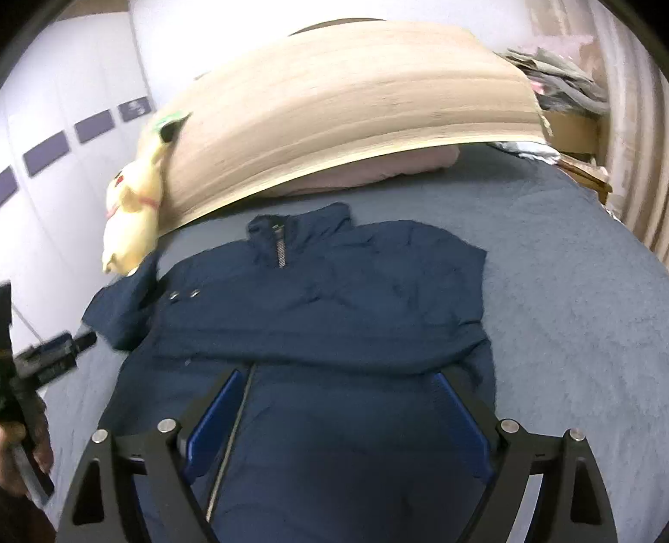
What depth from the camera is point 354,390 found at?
0.208m

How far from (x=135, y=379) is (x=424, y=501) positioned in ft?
1.172

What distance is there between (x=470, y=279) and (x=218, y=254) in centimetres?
38.5

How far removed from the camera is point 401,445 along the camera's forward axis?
0.163 metres

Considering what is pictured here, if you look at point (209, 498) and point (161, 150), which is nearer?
point (209, 498)

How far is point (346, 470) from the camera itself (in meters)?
0.155

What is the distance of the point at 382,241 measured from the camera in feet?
1.149

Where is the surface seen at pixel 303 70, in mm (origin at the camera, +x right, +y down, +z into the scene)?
(-67, -447, 457)

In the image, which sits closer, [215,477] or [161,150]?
[215,477]

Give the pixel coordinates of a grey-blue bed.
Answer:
(568, 317)

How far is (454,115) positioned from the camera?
0.411 metres

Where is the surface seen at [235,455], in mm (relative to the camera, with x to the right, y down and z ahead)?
(-87, 157, 177)

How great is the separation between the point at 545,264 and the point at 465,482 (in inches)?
12.15

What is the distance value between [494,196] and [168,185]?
77.5 cm

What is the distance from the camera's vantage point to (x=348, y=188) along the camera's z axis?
592mm

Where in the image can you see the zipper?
(231, 437)

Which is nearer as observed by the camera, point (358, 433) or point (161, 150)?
point (358, 433)

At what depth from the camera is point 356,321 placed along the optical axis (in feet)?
0.864

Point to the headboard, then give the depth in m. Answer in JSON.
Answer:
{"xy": [331, 106], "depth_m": 0.442}

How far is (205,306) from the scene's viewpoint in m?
0.322

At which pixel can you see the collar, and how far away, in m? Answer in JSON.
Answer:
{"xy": [287, 226], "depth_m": 0.388}
